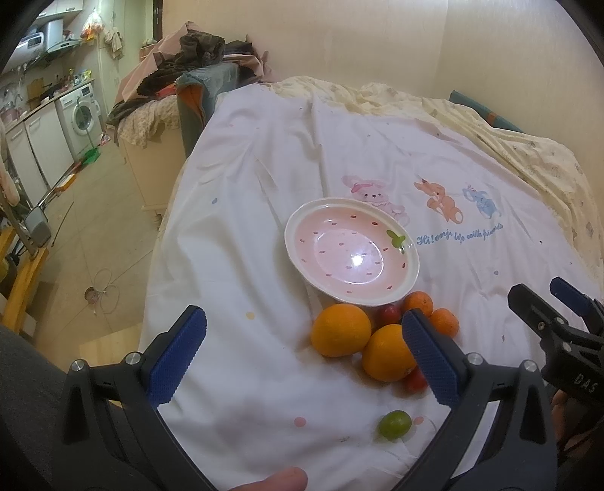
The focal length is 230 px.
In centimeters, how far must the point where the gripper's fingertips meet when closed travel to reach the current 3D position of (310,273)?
15.3

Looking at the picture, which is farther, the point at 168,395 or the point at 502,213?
the point at 502,213

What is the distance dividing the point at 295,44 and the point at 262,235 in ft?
4.733

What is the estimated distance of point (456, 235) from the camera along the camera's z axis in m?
0.381

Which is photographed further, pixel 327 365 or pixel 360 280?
pixel 360 280

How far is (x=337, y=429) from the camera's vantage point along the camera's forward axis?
6.35 inches

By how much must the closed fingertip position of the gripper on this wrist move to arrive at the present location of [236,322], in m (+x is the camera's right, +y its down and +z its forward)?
(-0.069, 0.048, 0.093)

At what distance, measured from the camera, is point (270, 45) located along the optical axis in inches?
39.82

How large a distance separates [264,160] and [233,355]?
0.374 metres

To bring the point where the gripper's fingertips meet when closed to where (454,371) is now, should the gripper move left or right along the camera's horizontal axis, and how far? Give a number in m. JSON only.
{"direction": "right", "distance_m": 0.051}

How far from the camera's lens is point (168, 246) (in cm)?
29.3

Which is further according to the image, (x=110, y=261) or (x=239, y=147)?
(x=110, y=261)

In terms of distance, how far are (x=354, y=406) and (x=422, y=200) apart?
15.73 inches

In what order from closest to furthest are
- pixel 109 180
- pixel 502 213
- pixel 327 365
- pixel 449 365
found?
pixel 449 365, pixel 327 365, pixel 502 213, pixel 109 180

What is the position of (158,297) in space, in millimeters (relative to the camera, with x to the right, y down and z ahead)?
(-184, 70, 249)

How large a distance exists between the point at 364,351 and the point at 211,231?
0.780 feet

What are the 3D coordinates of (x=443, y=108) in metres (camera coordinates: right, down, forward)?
(0.808, -0.774, 0.996)

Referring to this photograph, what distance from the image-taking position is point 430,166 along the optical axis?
536mm

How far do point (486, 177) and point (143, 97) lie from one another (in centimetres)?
115.9

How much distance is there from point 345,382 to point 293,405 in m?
0.059

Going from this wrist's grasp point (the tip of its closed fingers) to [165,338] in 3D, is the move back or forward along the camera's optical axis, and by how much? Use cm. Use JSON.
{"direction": "back", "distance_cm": 5.5}

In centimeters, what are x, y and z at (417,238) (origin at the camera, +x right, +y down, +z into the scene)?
(19.3, -0.8, 36.3)

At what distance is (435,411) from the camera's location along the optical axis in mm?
169

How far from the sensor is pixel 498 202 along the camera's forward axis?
0.458 m

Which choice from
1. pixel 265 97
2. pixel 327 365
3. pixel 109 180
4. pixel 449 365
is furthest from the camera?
pixel 109 180

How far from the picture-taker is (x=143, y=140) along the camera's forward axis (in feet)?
1.853

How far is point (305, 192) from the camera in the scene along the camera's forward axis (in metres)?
0.404
